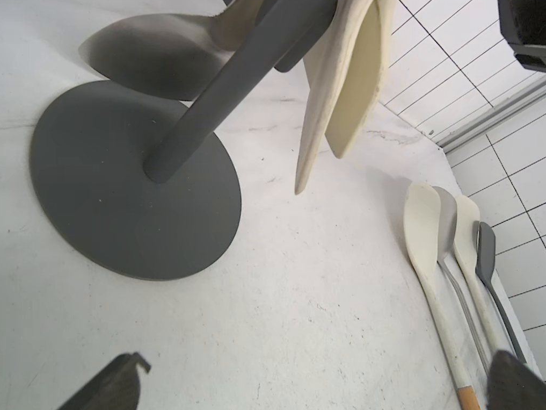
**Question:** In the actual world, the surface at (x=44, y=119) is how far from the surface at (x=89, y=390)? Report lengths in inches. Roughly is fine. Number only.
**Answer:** 7

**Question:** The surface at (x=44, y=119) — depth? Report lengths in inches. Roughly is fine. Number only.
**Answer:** 8

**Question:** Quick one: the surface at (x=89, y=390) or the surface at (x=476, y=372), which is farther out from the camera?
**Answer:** surface at (x=476, y=372)

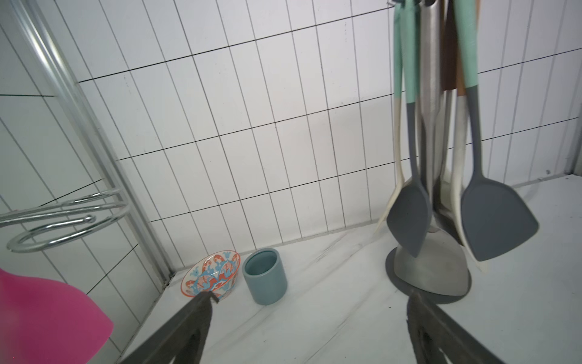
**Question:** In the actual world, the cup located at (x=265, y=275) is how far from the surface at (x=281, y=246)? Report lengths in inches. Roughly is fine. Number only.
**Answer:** 7

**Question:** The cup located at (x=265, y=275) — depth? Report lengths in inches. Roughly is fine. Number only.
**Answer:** 14

